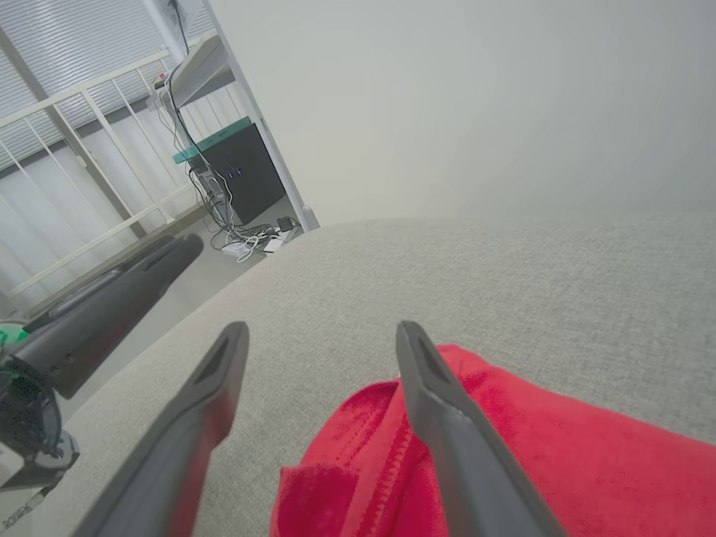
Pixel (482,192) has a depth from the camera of 756 mm.
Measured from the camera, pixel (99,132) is 1573 mm away.
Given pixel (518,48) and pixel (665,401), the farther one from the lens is pixel (518,48).
